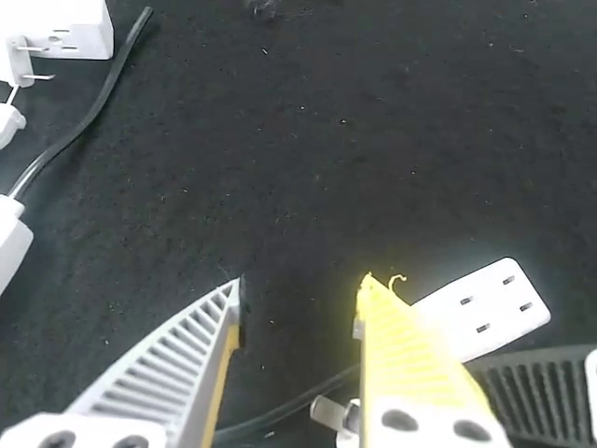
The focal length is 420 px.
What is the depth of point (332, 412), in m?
0.163
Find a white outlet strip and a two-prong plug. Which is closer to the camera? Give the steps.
White outlet strip: at (479, 308), depth ≈ 16.8 cm
Two-prong plug: at (18, 63), depth ≈ 20.0 cm
Compare the depths: 16.8 < 20.0
Answer: white outlet strip
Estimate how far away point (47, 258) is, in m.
0.176
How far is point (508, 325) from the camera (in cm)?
16.6
